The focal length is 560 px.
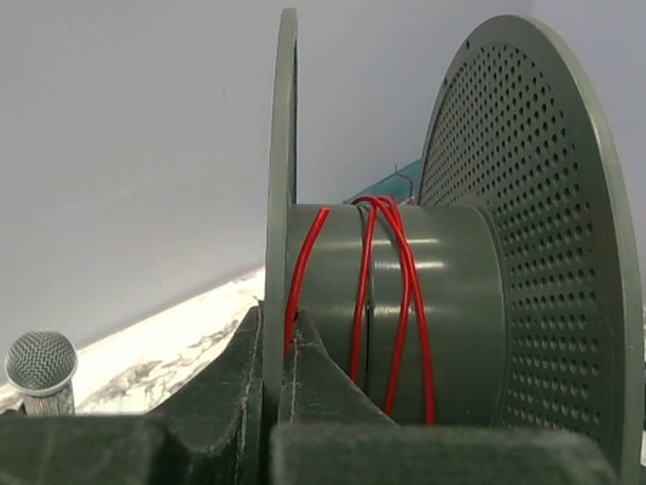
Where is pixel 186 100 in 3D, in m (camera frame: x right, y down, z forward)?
(-0.159, -0.164, 0.643)

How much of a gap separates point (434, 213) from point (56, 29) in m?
0.48

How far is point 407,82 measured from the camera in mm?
842

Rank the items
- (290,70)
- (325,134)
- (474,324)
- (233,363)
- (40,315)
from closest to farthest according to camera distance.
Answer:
(233,363) → (290,70) → (474,324) → (40,315) → (325,134)

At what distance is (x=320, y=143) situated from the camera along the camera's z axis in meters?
0.82

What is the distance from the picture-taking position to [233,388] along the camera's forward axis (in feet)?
0.29

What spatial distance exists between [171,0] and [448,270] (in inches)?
20.03

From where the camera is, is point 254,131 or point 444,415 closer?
point 444,415

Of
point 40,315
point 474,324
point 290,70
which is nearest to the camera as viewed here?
point 290,70

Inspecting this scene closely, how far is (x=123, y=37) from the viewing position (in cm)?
55.8

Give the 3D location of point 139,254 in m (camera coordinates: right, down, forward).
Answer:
(-0.250, 0.017, 0.751)

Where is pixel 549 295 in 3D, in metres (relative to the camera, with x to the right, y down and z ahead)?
(0.056, 0.013, 0.139)

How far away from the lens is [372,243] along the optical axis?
167mm

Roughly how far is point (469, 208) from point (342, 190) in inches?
28.88

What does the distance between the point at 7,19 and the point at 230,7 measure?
0.22 m

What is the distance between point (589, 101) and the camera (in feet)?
0.41

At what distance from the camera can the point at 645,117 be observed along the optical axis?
81.7 centimetres

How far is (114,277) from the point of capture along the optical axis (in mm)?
751

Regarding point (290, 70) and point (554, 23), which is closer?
point (290, 70)

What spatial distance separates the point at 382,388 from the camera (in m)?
0.16

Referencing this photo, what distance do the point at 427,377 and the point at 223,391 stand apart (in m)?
0.08

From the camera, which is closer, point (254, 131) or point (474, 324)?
point (474, 324)

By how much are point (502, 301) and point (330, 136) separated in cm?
68.2
